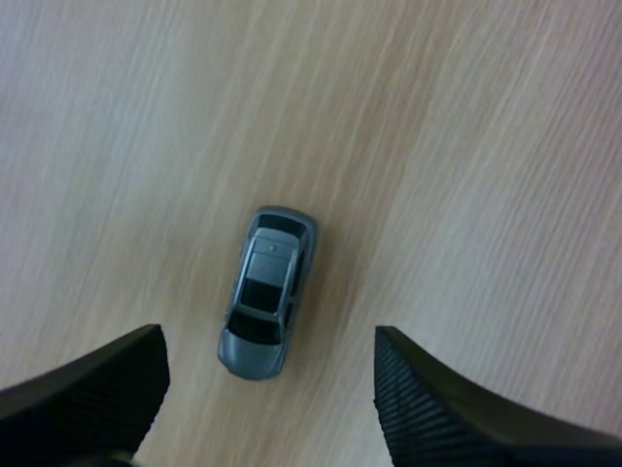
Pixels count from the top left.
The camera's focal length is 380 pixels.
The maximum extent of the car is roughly 6.8 centimeters.
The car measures 2.6 centimeters across.
